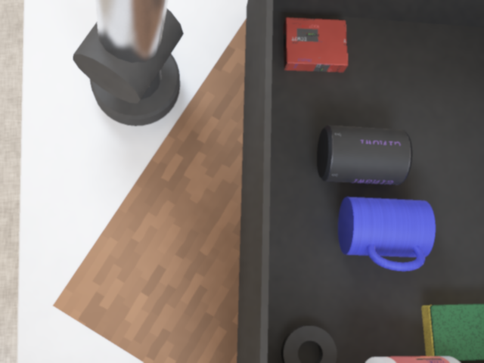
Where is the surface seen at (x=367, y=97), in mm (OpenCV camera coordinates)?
(181, -121, 820)

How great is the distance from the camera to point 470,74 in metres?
0.846

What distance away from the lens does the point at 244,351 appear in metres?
0.640

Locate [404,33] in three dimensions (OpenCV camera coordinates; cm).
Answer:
(24.2, -22.0, 84.9)

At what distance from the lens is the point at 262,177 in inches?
21.95

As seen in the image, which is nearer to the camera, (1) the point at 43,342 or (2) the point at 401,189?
(1) the point at 43,342

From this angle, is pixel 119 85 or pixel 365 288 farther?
pixel 365 288

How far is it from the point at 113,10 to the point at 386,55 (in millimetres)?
462

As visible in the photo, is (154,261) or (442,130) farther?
(442,130)

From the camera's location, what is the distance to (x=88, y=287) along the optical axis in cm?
72.4

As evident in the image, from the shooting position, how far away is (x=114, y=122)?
0.776 m

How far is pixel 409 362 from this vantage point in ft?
2.131

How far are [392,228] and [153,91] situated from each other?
352 mm

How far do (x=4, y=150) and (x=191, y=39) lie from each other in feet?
3.525

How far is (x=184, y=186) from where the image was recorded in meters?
0.766

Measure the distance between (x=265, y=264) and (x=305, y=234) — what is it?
0.790 feet

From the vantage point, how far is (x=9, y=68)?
5.696 feet
